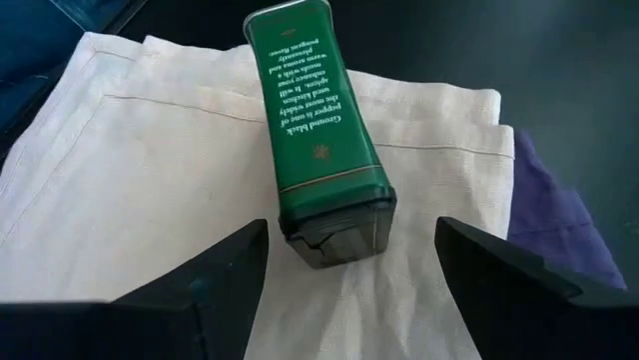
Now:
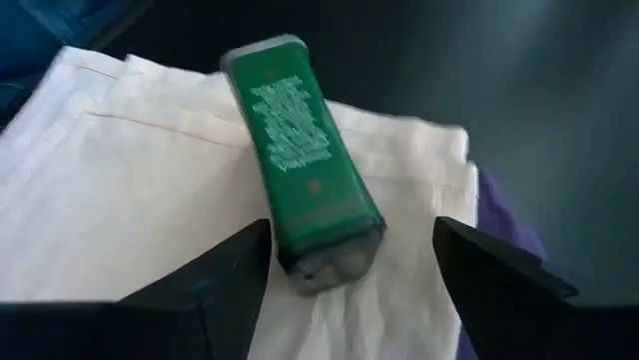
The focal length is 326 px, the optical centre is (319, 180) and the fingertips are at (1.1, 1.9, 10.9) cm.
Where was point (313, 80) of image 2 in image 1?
[332, 40]
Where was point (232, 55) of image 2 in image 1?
[252, 16]
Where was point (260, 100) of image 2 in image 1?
[276, 63]
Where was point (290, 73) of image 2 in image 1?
[308, 34]
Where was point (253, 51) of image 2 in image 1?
[273, 9]
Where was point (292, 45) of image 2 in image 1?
[313, 3]
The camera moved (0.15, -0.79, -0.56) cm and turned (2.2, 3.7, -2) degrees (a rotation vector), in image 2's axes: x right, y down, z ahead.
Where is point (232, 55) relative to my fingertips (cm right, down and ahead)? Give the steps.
In image 1: (252, 16)
Lens distortion: small
Without the rotation = (252, 16) rotated by (-2.2, -3.7, 2) degrees = (237, 27)
Parallax in y = 27 - 55 = -28 px
Pixels from centre = 27 - 180 = -153 px
Depth = (focal length * move down - pixels from centre * move ahead) / parallax = (326 * (-0.79) - (-153) * (-0.56)) / (-28) = (-257.54 - 85.68) / (-28) = -343.22 / (-28) = 12.3 cm
Right of the camera = (x - centre x) * depth / focal length = (232 - 319) * 12.3 / 326 = -3.3 cm
Down from the camera = (y - centre y) * depth / focal length = (55 - 180) * 12.3 / 326 = -4.7 cm
From the fingertips = (right, down, depth) - fingertips = (-3.3, -4.7, 12.3) - (1.1, 1.9, 10.9) = (-4.4, -6.6, 1.4) cm
If I closed now, would that point be between the fingertips? no
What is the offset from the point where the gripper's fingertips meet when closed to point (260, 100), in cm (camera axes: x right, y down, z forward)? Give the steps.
In image 1: (276, 63)
Lens distortion: small
Without the rotation = (276, 63) rotated by (-2.2, -3.7, 2) degrees = (259, 74)
Parallax in y = 74 - 100 = -26 px
Pixels from centre = 74 - 180 = -106 px
Depth = (focal length * move down - pixels from centre * move ahead) / parallax = (326 * (-0.79) - (-106) * (-0.56)) / (-26) = (-257.54 - 59.36) / (-26) = -316.9 / (-26) = 12.2 cm
Right of the camera = (x - centre x) * depth / focal length = (260 - 319) * 12.2 / 326 = -2.2 cm
Down from the camera = (y - centre y) * depth / focal length = (100 - 180) * 12.2 / 326 = -3.0 cm
From the fingertips = (right, down, depth) - fingertips = (-2.2, -3.0, 12.2) - (1.1, 1.9, 10.9) = (-3.3, -4.9, 1.3) cm
If I closed now, would that point be between the fingertips? no
